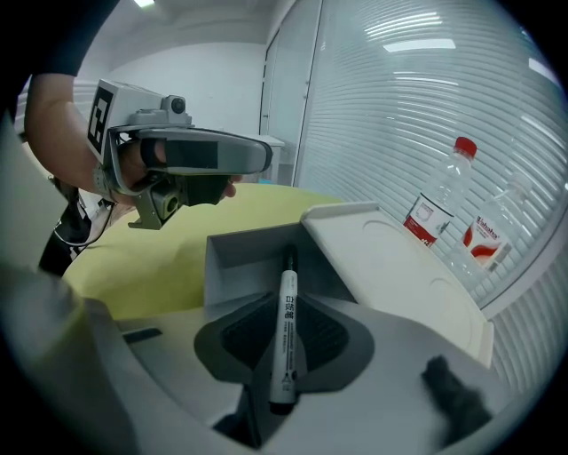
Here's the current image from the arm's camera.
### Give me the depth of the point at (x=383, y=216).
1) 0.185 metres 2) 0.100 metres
1

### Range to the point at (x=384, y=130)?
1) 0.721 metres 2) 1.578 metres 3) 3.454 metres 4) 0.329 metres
4

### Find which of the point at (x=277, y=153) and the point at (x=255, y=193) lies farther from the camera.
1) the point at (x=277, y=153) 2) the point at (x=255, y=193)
1

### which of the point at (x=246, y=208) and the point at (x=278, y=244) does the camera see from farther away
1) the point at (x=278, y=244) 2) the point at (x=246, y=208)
2

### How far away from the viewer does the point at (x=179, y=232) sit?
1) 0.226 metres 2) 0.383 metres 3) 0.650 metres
1

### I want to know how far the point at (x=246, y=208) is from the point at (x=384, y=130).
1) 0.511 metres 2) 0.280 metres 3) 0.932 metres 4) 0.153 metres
1

